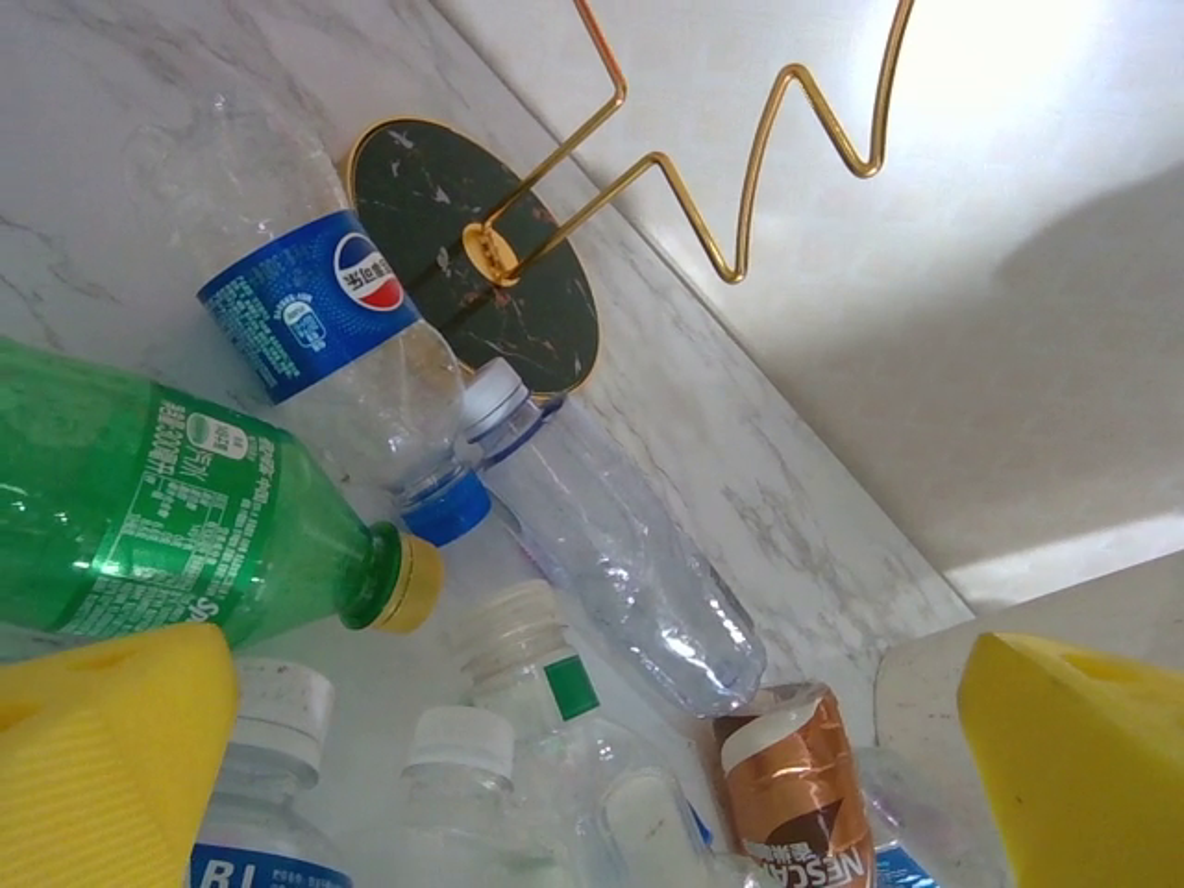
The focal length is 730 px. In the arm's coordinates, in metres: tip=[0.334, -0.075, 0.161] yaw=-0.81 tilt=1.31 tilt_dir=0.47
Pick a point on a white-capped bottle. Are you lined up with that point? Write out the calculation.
White-capped bottle: pixel (256, 842)
Going straight down, the gripper lands at: (230, 785)
Error right in the image ~ 0.002 m
Error up in the image ~ -0.012 m
Image right, in the arm's axes = (cos(yaw), sin(yaw)) = (cos(-0.81), sin(-0.81)) = (0.689, -0.724)
Image up, in the arm's axes = (-sin(yaw), cos(yaw)) = (0.724, 0.689)
Move = error right * image right + error up * image up = 0.002 * (0.689, -0.724) + (-0.012) * (0.724, 0.689) = (-0.007, -0.010) m
Target = tip + move = (0.334, -0.075) + (-0.007, -0.010) = (0.327, -0.085) m
Length of the move = sqrt((-0.007)**2 + (-0.010)**2) = 0.012 m
Lined up (within 0.02 m)? 0.012 < 0.02, so yes
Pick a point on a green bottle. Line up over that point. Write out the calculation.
Green bottle: pixel (158, 507)
Going straight down, the gripper lands at: (230, 785)
Error right in the image ~ -0.039 m
Error up in the image ~ 0.045 m
Image right, in the arm's axes = (cos(yaw), sin(yaw)) = (cos(-0.81), sin(-0.81)) = (0.689, -0.724)
Image up, in the arm's axes = (-sin(yaw), cos(yaw)) = (0.724, 0.689)
Move = error right * image right + error up * image up = -0.039 * (0.689, -0.724) + 0.045 * (0.724, 0.689) = (0.006, 0.059) m
Target = tip + move = (0.334, -0.075) + (0.006, 0.059) = (0.340, -0.016) m
Length of the move = sqrt(0.006**2 + 0.059**2) = 0.059 m
Already lined up (within 0.02 m)? 0.059 >= 0.02, so no
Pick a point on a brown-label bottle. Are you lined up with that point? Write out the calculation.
Brown-label bottle: pixel (790, 777)
Going straight down, the gripper lands at: (230, 785)
Error right in the image ~ 0.226 m
Error up in the image ~ 0.043 m
Image right, in the arm's axes = (cos(yaw), sin(yaw)) = (cos(-0.81), sin(-0.81)) = (0.689, -0.724)
Image up, in the arm's axes = (-sin(yaw), cos(yaw)) = (0.724, 0.689)
Move = error right * image right + error up * image up = 0.226 * (0.689, -0.724) + 0.043 * (0.724, 0.689) = (0.187, -0.134) m
Target = tip + move = (0.334, -0.075) + (0.187, -0.134) = (0.521, -0.209) m
Length of the move = sqrt(0.187**2 + (-0.134)**2) = 0.230 m
Lined up (within 0.02 m)? 0.230 >= 0.02, so no
